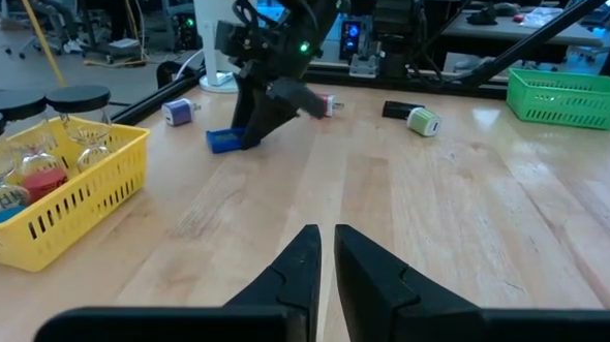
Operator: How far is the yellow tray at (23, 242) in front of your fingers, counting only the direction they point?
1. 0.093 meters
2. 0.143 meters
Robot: 1.
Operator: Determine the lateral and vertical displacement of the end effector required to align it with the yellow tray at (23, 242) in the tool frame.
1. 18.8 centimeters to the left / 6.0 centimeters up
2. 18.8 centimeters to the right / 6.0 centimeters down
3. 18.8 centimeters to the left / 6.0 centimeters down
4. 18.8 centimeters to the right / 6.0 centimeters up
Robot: 3.
